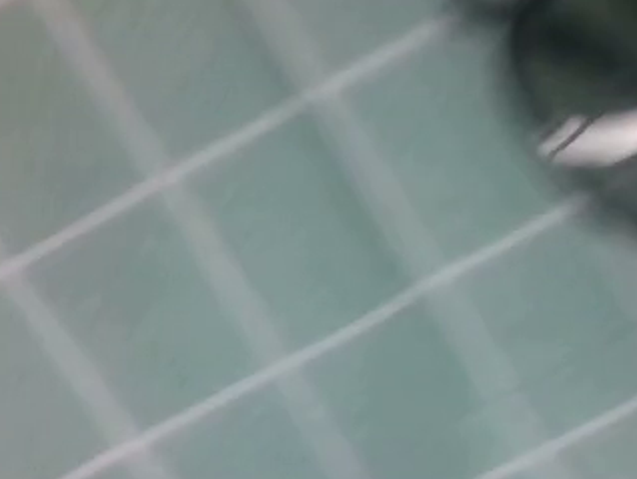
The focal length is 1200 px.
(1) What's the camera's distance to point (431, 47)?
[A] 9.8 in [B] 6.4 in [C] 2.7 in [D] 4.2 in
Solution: [A] 9.8 in
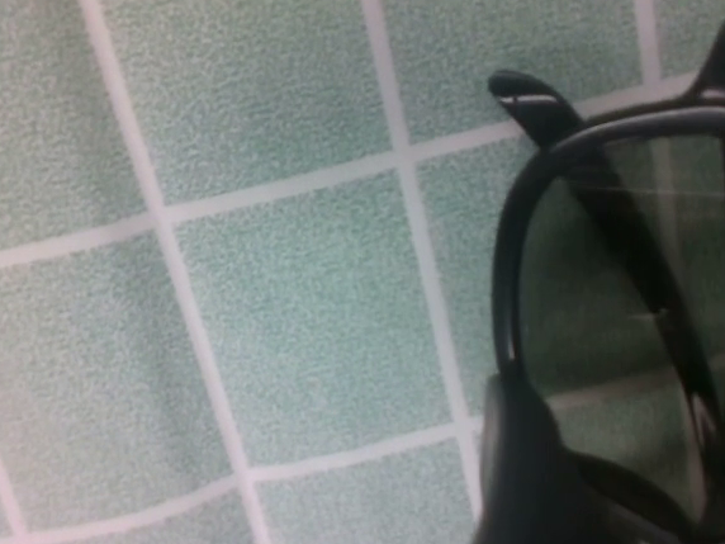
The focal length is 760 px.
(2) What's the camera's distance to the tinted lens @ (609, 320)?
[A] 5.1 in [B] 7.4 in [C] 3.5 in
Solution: [A] 5.1 in
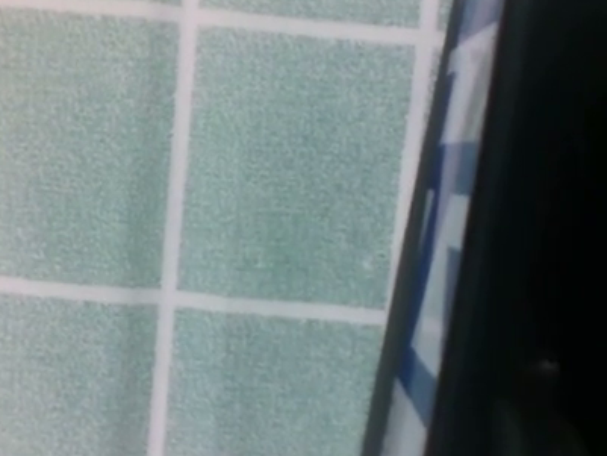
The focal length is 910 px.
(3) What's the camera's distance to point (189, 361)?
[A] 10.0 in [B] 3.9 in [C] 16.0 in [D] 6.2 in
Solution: [D] 6.2 in
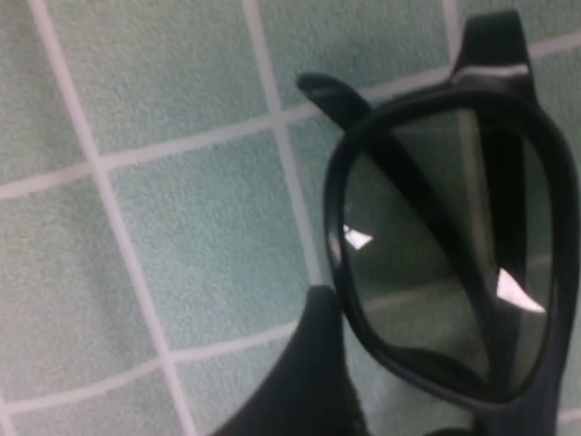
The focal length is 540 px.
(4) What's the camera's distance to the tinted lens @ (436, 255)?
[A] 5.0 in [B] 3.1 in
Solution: [A] 5.0 in
